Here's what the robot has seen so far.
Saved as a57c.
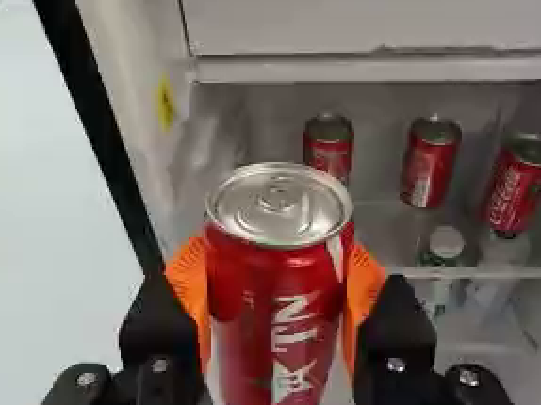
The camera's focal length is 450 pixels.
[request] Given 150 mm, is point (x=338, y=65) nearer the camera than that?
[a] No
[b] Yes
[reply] a
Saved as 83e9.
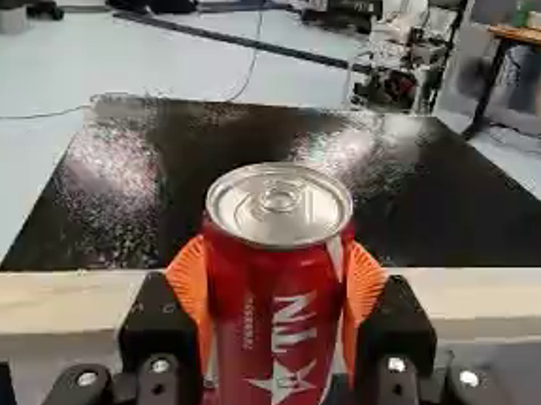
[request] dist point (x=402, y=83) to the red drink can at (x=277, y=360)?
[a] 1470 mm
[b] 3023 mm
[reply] b
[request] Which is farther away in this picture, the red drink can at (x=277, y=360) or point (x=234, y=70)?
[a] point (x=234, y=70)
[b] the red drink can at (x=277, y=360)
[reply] a
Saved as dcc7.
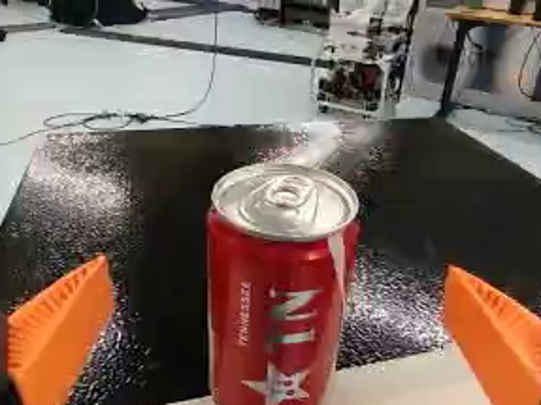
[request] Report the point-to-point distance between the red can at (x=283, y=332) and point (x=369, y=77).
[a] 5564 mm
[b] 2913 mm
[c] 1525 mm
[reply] b
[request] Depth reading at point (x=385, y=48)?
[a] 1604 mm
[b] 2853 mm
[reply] b
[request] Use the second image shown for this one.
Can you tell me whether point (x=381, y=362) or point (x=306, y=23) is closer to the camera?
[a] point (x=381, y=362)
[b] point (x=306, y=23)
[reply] a
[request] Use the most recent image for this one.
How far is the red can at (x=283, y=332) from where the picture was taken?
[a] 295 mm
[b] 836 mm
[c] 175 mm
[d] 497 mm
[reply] c
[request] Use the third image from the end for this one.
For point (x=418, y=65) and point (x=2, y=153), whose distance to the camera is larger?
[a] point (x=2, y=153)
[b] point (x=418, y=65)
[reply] a
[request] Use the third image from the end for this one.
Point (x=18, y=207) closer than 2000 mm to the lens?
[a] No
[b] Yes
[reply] b
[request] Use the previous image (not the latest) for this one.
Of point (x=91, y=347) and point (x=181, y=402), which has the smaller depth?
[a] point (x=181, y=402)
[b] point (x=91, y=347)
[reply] a
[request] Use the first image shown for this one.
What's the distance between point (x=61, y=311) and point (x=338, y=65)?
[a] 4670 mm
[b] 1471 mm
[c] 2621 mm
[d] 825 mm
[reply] d
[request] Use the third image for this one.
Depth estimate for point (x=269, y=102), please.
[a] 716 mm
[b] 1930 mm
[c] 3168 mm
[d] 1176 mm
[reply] c
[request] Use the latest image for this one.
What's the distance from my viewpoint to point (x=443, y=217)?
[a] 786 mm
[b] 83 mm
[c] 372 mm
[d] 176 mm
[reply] c
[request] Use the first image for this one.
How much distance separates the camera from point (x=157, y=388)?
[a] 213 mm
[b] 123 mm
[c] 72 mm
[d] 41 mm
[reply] b
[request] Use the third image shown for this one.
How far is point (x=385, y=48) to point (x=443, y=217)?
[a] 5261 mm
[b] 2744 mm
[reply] b
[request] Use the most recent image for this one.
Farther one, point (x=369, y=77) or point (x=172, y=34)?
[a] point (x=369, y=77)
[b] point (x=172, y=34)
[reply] b
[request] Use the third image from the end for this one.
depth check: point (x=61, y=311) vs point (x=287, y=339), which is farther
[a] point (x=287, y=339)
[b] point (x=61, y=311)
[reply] b
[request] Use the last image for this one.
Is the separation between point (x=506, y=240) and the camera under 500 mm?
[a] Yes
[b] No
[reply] a
